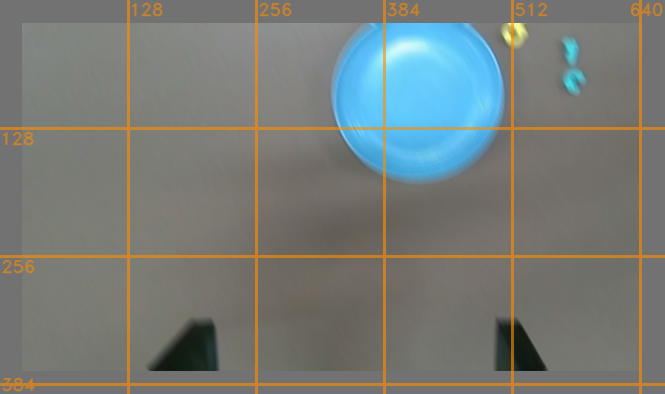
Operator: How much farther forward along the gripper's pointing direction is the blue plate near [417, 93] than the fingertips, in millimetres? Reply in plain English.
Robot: Along where the gripper points, the separation between its tips and the blue plate near [417, 93] is 412 millimetres.
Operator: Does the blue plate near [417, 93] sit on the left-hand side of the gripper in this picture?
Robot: No.
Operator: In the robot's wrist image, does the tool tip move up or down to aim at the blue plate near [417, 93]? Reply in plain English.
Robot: In the gripper's camera frame, the direction toward the blue plate near [417, 93] is up.
